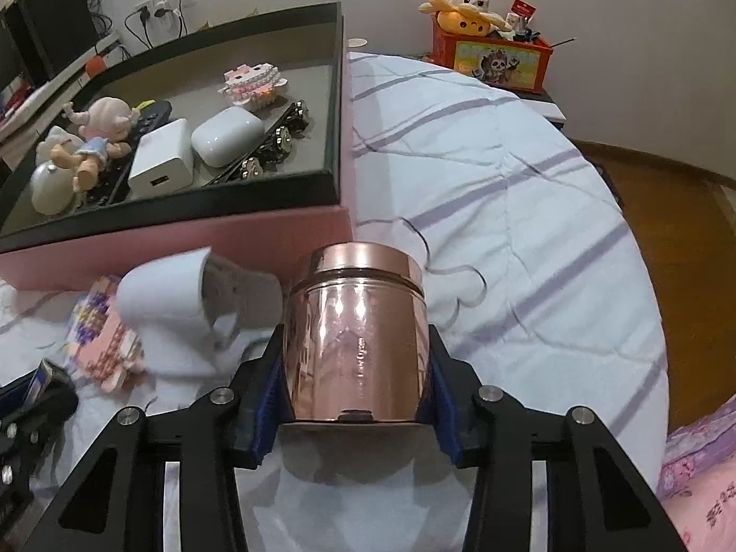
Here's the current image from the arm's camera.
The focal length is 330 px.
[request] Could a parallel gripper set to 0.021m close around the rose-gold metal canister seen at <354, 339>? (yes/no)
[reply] No
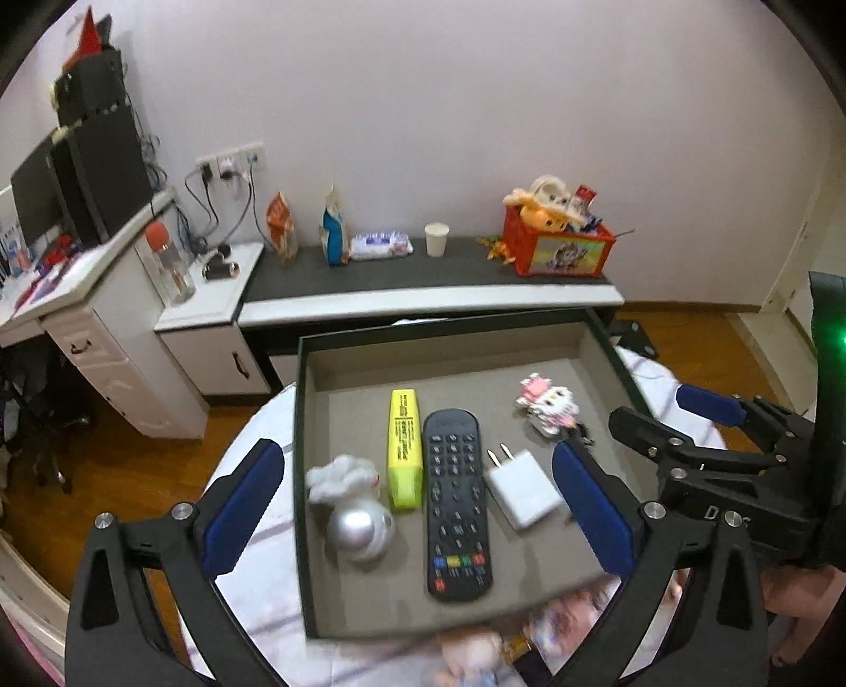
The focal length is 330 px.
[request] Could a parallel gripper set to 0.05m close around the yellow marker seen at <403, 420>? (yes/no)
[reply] Yes
